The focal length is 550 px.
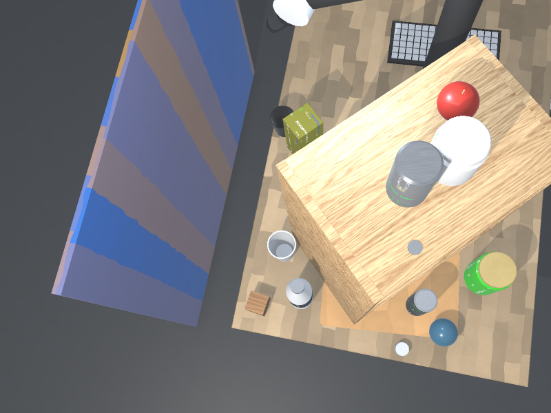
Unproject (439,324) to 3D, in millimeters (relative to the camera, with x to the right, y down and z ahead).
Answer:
(387, 278, 1296)

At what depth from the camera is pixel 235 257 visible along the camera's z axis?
2.283 meters

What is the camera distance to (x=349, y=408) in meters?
2.093

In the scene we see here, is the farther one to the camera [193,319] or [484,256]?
[193,319]

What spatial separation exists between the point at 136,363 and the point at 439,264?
1.365 metres

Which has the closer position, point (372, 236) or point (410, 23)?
point (372, 236)

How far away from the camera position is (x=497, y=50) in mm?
1517

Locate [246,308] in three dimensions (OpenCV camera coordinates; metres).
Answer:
(-0.070, 0.250, 1.354)

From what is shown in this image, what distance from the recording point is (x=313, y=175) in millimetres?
887

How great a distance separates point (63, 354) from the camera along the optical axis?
2236mm

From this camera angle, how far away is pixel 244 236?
2304mm

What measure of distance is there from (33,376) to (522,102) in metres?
2.100

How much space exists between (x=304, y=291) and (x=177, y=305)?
793 mm

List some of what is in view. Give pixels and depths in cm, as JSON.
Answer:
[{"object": "cube", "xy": [257, 303], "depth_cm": 135.5}, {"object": "jar", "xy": [461, 149], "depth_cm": 77.7}, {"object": "can", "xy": [421, 302], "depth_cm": 123.9}, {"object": "coin", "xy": [414, 247], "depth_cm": 84.2}]

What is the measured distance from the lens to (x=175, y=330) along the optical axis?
222.5 cm

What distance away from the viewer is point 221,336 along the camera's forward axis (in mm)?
2203

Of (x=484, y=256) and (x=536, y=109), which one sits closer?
(x=536, y=109)

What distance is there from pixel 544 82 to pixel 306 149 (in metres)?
0.937
